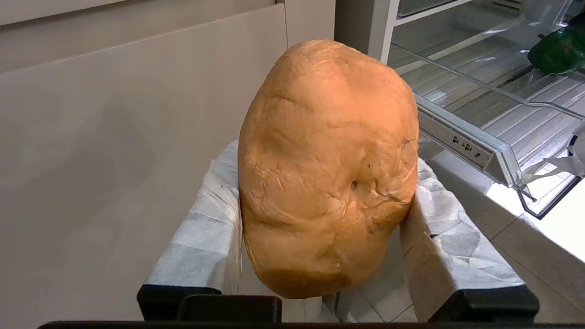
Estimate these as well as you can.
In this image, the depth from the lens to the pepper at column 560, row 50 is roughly 55.9 cm.
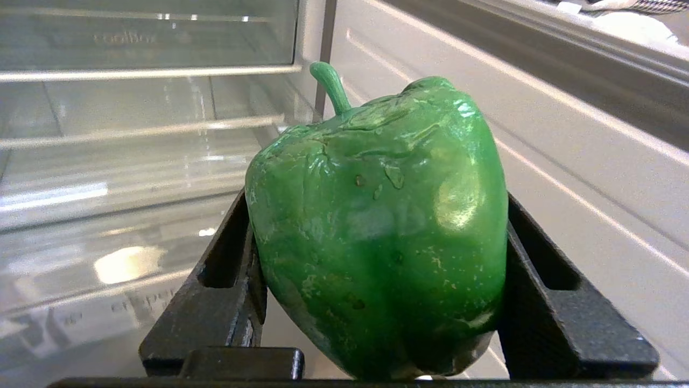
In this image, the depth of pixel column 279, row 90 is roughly 57.9 cm.
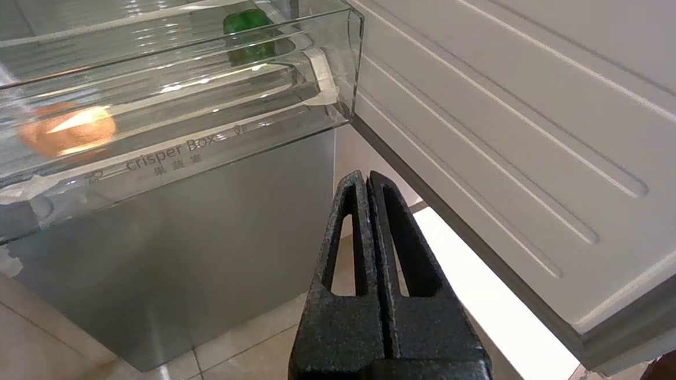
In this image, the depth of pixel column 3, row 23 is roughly 51.7 cm.
